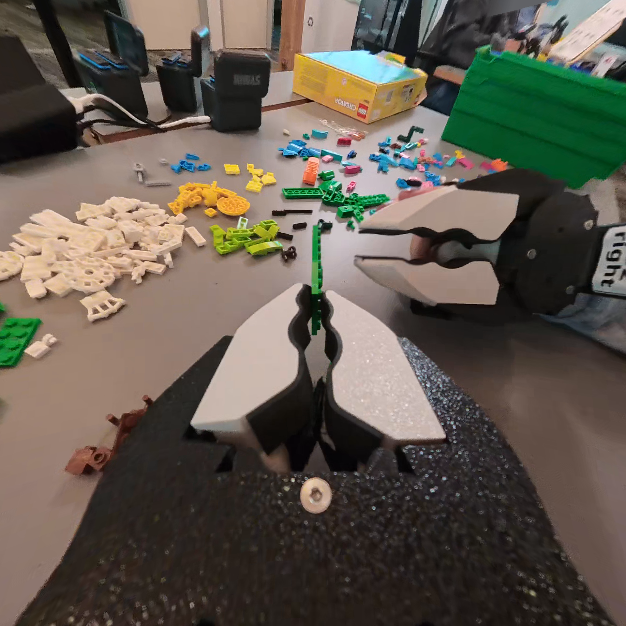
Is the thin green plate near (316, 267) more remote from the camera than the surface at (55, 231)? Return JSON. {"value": false}
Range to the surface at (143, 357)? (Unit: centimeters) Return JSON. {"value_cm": 16.4}
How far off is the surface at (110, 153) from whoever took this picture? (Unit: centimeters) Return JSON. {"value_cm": 29.8}
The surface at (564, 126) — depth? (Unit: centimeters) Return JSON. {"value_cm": 43.0}
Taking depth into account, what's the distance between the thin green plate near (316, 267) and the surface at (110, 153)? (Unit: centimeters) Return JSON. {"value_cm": 32.2}
